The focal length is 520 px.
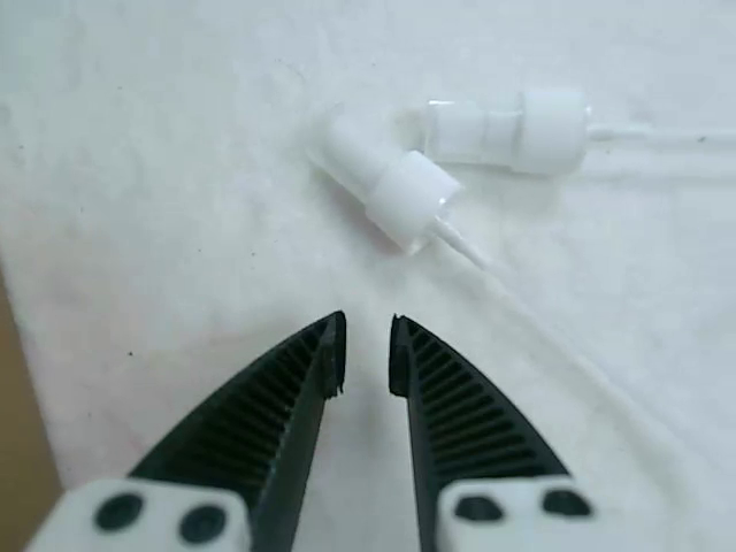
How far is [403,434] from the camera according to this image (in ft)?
0.46

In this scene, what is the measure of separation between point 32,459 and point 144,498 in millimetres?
97

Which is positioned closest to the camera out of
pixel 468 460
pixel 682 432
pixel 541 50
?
pixel 468 460

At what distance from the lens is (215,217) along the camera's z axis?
161 millimetres

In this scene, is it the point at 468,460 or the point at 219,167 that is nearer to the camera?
the point at 468,460

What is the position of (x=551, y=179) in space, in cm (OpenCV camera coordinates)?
(5.1, -2.9, 15.3)

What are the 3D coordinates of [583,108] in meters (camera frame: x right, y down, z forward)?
(0.053, -0.043, 0.134)

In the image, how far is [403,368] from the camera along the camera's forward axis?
0.12 meters

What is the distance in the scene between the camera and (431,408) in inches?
4.03

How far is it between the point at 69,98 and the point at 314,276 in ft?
0.35

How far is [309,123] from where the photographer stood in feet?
0.54

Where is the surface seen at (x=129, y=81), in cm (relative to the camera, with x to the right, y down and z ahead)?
(-8.4, -6.6, 17.4)

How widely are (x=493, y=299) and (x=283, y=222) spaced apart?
0.220ft

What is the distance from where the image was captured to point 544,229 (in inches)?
5.92

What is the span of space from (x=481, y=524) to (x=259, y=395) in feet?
0.17

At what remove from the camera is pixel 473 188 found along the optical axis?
15.4cm

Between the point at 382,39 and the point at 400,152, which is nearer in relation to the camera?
the point at 400,152

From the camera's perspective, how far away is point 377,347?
14.7 centimetres

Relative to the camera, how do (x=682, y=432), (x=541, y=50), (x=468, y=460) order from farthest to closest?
1. (x=541, y=50)
2. (x=682, y=432)
3. (x=468, y=460)

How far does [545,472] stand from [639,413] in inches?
2.66

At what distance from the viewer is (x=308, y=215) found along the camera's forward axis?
158 millimetres

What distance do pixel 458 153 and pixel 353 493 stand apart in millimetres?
98

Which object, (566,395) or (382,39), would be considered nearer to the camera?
(566,395)
